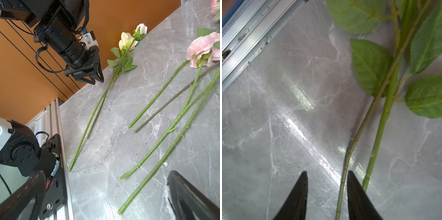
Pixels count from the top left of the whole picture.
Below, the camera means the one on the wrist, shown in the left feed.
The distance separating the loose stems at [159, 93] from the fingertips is 257 millimeters.
